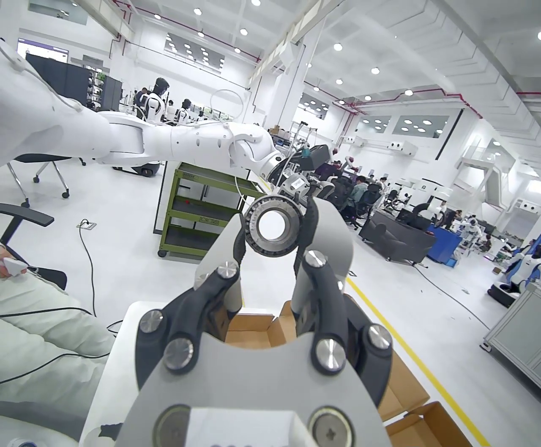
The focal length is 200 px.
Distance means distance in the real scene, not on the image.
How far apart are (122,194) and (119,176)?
62.5cm

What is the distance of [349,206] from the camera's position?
352.0 centimetres

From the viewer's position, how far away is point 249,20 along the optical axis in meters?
4.747

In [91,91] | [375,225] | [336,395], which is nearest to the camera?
[336,395]

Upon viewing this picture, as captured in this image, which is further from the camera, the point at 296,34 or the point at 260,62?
the point at 260,62

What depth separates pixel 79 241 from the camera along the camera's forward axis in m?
1.463

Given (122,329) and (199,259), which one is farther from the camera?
(199,259)

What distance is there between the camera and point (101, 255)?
142.7 cm

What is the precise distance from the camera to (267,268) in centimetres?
183.3

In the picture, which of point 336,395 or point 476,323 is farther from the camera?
point 476,323

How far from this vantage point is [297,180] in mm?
457

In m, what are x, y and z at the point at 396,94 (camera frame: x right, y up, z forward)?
(3.621, 3.272, 5.324)

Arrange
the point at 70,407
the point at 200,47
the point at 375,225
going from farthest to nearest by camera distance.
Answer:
the point at 200,47
the point at 375,225
the point at 70,407

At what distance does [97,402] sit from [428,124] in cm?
682.8

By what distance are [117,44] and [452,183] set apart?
31.014 feet

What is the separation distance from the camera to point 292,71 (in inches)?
175.84

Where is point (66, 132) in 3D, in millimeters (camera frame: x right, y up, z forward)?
(-304, 123, 290)

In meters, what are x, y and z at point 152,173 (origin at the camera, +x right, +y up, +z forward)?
(-1.726, 0.606, 3.055)

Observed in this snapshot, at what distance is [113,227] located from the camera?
174.3cm

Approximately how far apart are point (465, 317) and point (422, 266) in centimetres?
91.7

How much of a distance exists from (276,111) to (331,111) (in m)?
2.617

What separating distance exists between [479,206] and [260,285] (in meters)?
4.872

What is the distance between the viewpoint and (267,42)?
5374 mm
